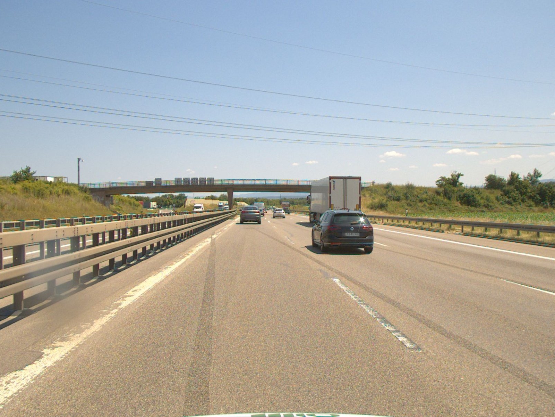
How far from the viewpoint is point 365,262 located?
1568cm

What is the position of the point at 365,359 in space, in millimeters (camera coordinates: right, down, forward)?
(889, 1458, 5724)

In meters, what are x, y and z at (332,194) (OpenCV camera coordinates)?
(4.34, -1.04, 44.25)

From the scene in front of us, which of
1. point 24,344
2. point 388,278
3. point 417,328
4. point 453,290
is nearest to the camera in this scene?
point 24,344

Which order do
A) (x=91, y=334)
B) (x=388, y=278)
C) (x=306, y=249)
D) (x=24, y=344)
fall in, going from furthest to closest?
(x=306, y=249) → (x=388, y=278) → (x=91, y=334) → (x=24, y=344)

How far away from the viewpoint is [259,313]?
818 cm

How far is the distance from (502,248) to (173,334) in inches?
696

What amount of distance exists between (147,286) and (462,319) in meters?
5.80

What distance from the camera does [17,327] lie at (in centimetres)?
706

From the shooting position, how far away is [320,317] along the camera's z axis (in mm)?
7661

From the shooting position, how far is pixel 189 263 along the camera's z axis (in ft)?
49.1

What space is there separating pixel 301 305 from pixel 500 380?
4137 mm

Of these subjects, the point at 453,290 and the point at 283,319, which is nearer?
the point at 283,319

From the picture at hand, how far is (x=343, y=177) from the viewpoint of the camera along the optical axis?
44306mm

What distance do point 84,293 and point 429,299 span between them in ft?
19.5

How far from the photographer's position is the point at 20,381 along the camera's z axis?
4.83 m

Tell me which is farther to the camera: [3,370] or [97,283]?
[97,283]

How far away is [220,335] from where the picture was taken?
6720 mm

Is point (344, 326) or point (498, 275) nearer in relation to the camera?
point (344, 326)

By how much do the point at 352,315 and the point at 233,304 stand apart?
1.86m

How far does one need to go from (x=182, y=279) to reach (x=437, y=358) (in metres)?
6.85

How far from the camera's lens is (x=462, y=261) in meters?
16.4

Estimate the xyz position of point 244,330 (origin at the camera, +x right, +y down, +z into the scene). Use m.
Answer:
(-0.42, 1.45, 6.96)
